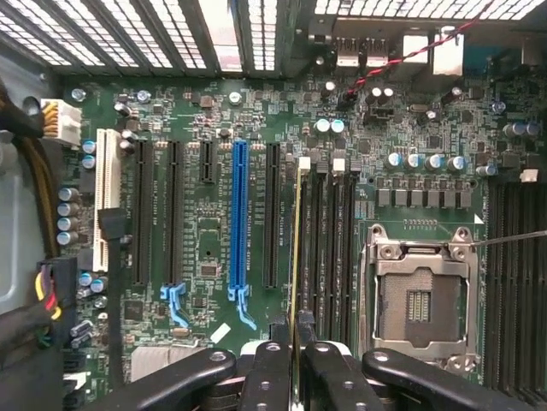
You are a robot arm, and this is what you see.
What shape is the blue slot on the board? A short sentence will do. It is a long, narrow rectangle.
Depth estimate for the spot at pixel 94,145, please. Around 20.6 cm
How much distance lies between the spot at pixel 456,163 and the empty CPU socket at 420,300, point to point? Around 8.9 cm
How far away does the empty CPU socket at 420,300 sit from the point where this was shot? Around 21.5 cm
Estimate the camera's range to the spot at pixel 289,109. Around 21.6 cm
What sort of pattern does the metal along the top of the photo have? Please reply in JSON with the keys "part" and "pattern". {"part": "metal panel along the top", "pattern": "grid of small openings with light showing through"}
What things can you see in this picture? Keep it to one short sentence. A green circuit board with slots, a CPU socket, capacitors and cables, inside a metal case with a black gripper in front.
